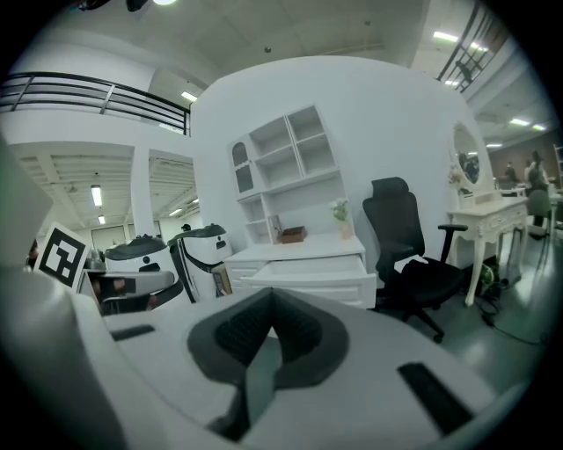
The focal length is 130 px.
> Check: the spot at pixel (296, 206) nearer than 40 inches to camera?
No
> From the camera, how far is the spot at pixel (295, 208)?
51.0 inches
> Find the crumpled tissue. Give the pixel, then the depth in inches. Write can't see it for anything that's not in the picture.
can't see it
